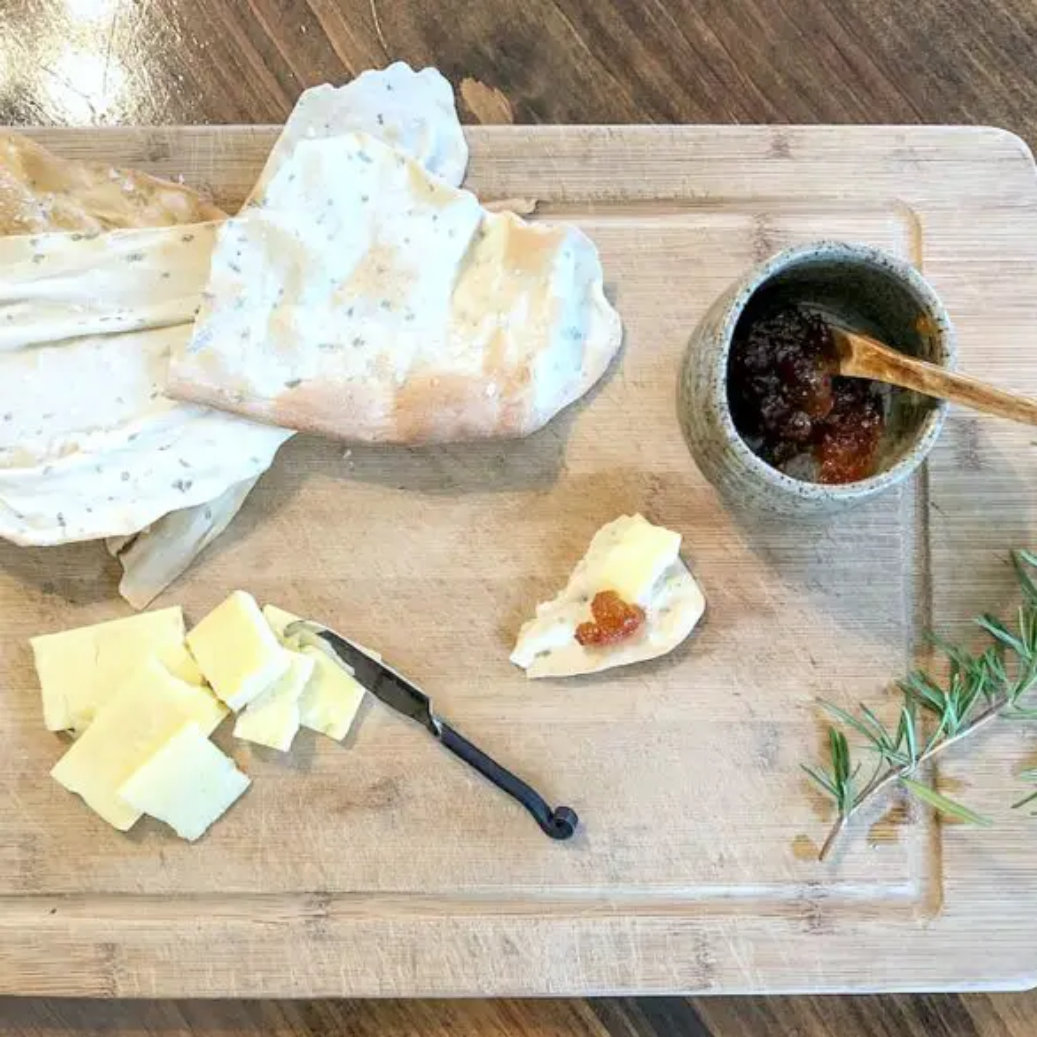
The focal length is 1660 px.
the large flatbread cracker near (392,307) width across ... 10.7 cm
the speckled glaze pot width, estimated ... 10.6 cm
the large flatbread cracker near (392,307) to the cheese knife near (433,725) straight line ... 15.8 cm
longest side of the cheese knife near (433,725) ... 13.1 cm
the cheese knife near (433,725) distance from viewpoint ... 62.1 cm
